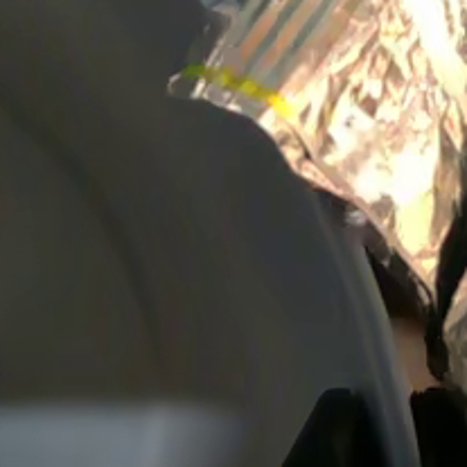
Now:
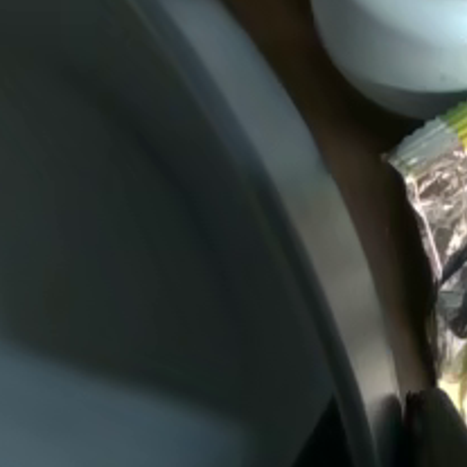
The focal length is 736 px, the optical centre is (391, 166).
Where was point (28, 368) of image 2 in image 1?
out of view
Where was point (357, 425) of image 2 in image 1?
on the gripper
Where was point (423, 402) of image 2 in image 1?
on the gripper
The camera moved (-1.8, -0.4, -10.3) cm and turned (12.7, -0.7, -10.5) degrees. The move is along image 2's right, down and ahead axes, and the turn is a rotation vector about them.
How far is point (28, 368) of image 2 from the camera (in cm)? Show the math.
In image 1: out of view, so can't triangulate
Depth by eye ~ 13.3 cm
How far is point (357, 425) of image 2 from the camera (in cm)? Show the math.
In image 1: it moves with the camera, so can't triangulate
Depth by eye ~ 7.2 cm
